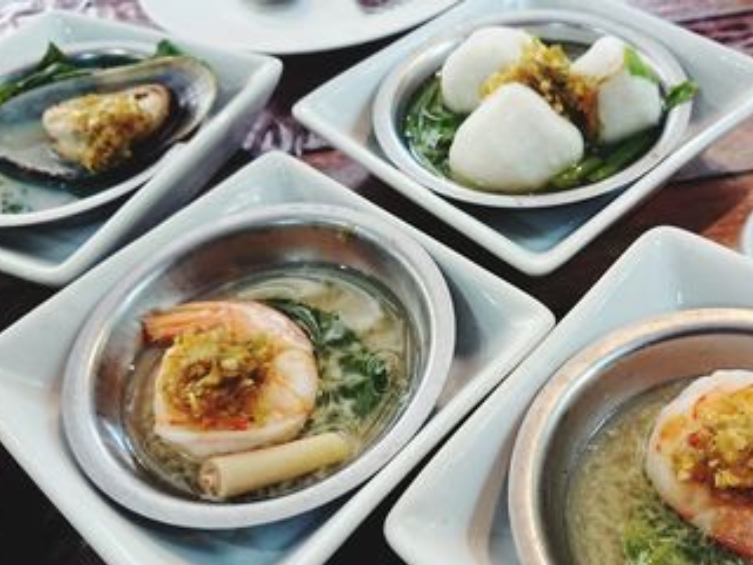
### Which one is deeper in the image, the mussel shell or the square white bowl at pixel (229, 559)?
The mussel shell.

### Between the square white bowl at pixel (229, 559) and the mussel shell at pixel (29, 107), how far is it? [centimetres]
21.6 cm.

